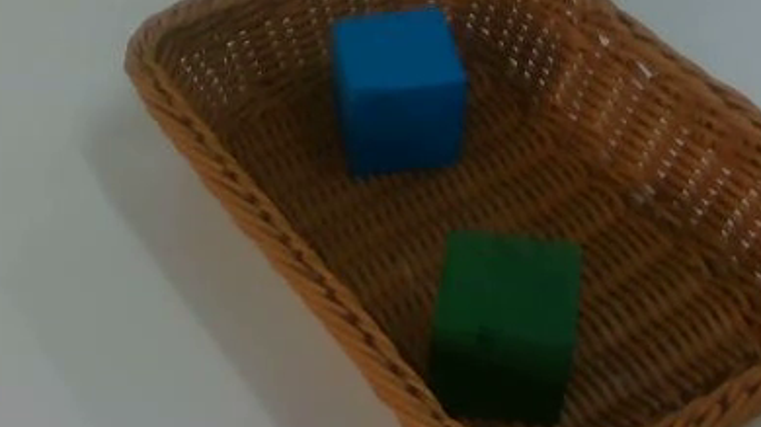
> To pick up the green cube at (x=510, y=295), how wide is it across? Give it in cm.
Somewhere near 4.8 centimetres.
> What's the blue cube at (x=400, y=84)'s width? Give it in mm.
That'd be about 53 millimetres.
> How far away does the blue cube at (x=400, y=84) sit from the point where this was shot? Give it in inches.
Approximately 19.6 inches.
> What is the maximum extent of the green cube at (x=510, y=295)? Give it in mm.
Approximately 67 millimetres.
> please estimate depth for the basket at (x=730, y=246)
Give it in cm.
48.6 centimetres.
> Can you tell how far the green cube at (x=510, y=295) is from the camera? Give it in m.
That's 0.423 metres.
